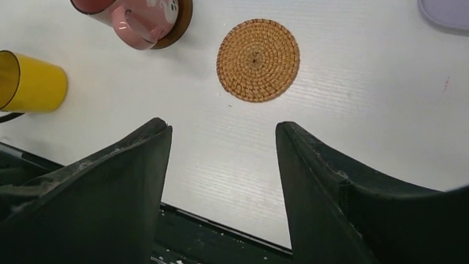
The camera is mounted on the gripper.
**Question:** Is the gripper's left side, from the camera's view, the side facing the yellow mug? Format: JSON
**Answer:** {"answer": "yes"}

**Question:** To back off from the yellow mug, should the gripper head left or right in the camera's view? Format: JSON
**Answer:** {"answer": "right"}

